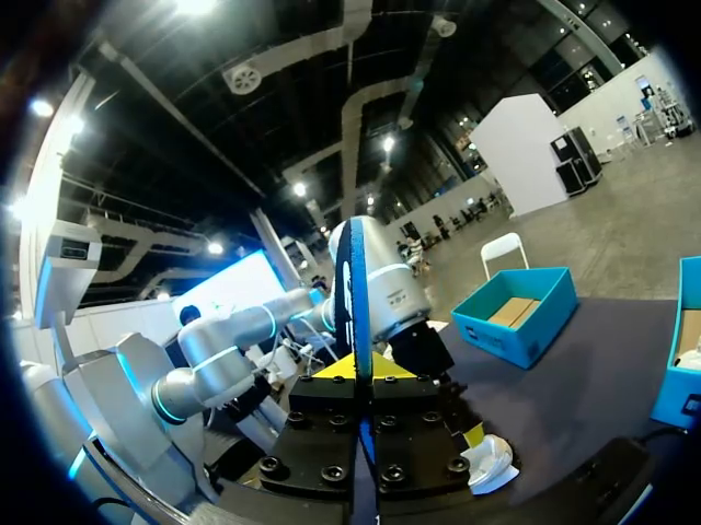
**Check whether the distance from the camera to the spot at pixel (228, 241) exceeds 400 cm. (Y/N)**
Y.

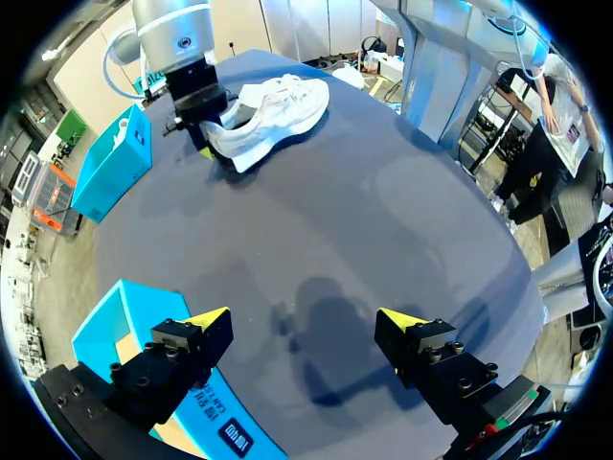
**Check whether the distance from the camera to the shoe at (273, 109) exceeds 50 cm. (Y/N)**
N.

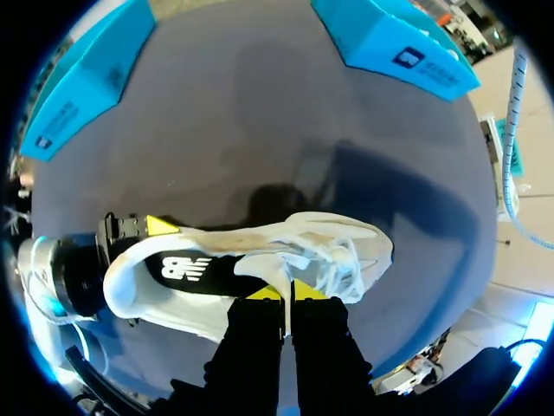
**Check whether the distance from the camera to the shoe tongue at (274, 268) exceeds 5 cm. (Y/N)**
Y.

